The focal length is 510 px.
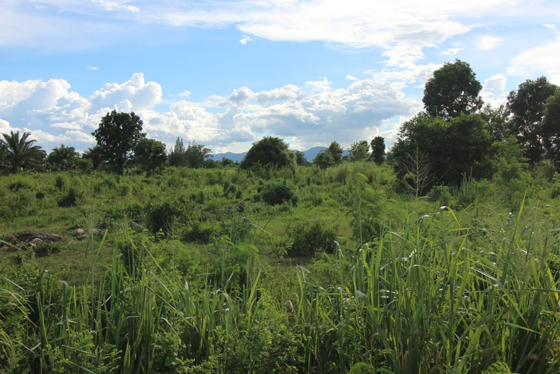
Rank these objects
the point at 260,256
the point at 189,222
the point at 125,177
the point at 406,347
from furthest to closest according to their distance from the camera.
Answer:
the point at 125,177 → the point at 189,222 → the point at 260,256 → the point at 406,347

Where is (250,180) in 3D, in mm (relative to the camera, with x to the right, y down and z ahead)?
(-970, -222, 16813)

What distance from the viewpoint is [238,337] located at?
91.0 inches

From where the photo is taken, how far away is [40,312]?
7.51ft

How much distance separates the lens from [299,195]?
1292cm

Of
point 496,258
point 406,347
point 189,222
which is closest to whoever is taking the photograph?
point 406,347

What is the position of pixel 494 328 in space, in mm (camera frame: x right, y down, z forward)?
(892, 586, 2149)

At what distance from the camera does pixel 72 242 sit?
162 inches

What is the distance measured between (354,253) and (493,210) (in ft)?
2.95

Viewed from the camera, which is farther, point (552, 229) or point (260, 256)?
point (260, 256)

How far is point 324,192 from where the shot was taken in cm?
1306

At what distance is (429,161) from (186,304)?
12086 mm

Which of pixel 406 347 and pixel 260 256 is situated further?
pixel 260 256

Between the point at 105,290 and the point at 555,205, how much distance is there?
3.76 metres

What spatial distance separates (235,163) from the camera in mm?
28375

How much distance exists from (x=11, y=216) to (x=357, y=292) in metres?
11.5

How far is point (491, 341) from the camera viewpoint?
201cm

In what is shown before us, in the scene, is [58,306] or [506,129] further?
[506,129]

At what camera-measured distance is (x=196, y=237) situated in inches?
338

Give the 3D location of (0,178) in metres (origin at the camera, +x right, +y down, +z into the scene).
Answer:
(-9.17, -0.31, 16.98)

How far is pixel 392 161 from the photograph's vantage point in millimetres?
18786

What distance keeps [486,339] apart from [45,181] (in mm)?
15833

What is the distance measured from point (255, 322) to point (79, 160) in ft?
105
